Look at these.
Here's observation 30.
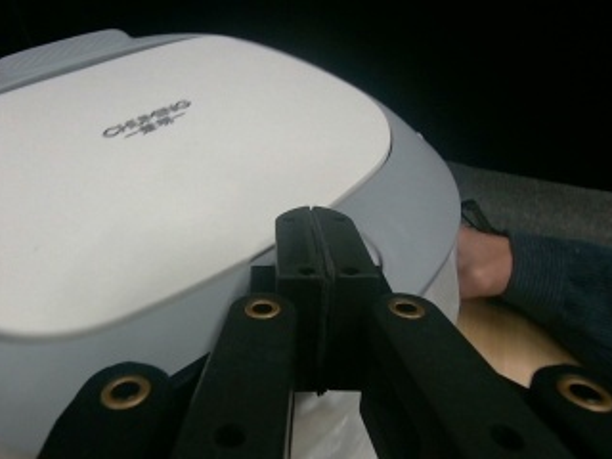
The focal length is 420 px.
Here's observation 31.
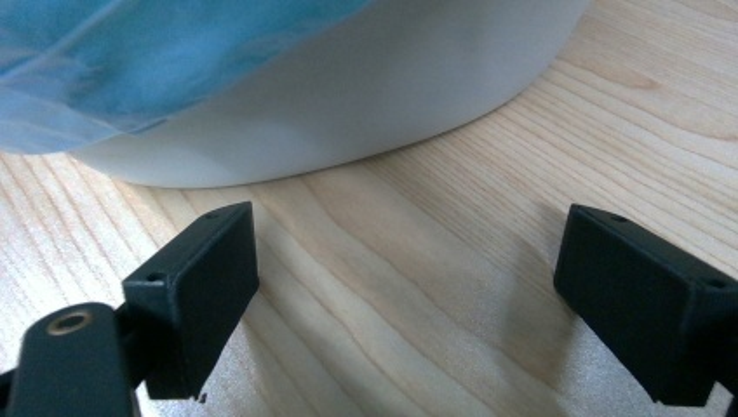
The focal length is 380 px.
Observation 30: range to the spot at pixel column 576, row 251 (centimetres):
36.7
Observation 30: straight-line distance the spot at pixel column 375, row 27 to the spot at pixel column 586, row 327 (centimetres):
96.0
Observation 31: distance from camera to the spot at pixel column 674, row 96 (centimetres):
14.3
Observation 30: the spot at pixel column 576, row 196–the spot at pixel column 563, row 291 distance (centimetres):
119.6
